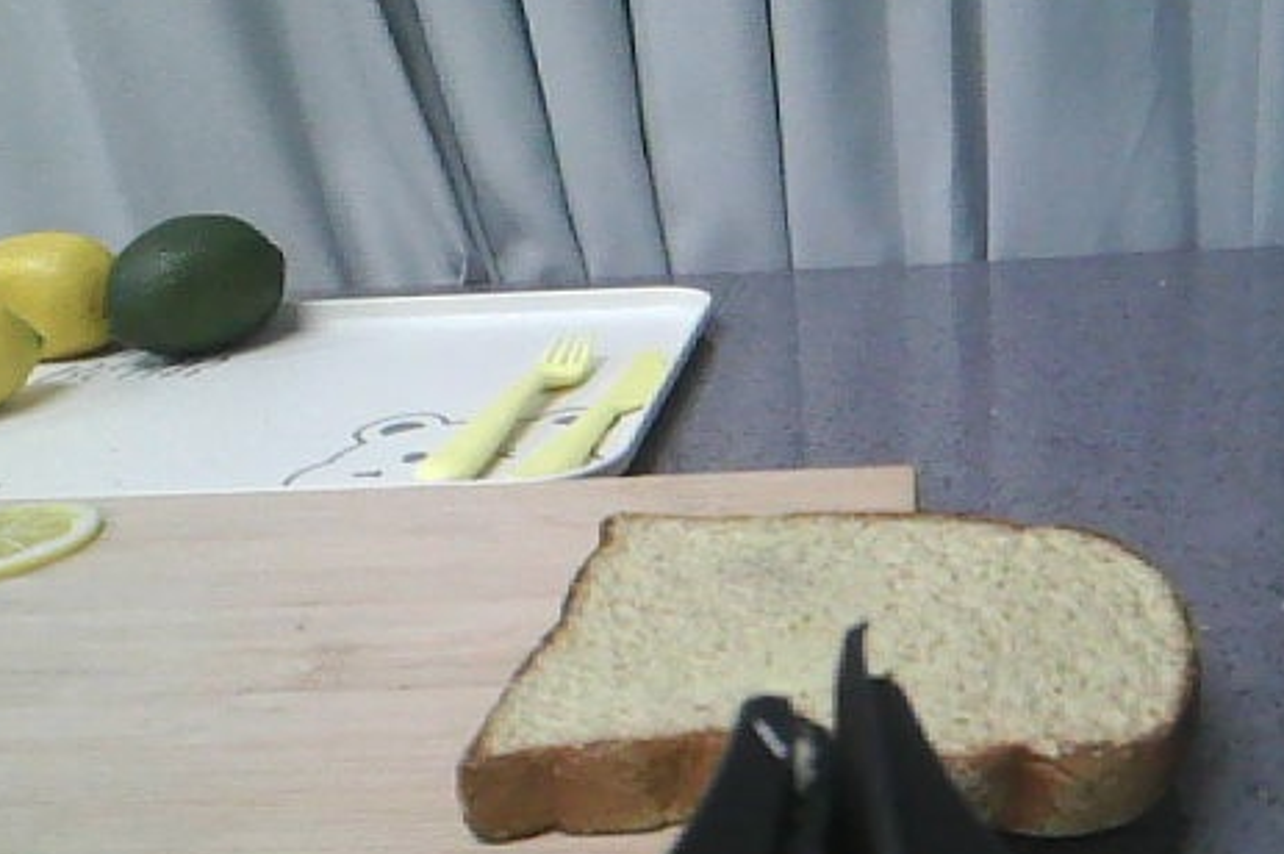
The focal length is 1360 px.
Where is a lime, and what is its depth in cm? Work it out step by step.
Location: (195, 284)
Edge pixels: (196, 214), (196, 353)
Span in pixels = 353 - 214 = 139 px
Real span ≈ 6.8 cm
Depth = focal length · real span / span in pixels = 1360 · 6.8 / 139 = 66.5 cm
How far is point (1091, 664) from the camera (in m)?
0.28
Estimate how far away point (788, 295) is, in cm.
72.5
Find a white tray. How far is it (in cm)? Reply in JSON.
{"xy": [356, 384], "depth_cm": 61.2}
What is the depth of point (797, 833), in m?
0.09
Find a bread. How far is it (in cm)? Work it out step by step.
Location: (1041, 647)
Edge pixels: (513, 677), (1195, 671)
Span in pixels = √((1195 - 513)² + (677 - 671)²) = 682 px
Real span ≈ 14.0 cm
Depth = focal length · real span / span in pixels = 1360 · 14.0 / 682 = 27.9 cm
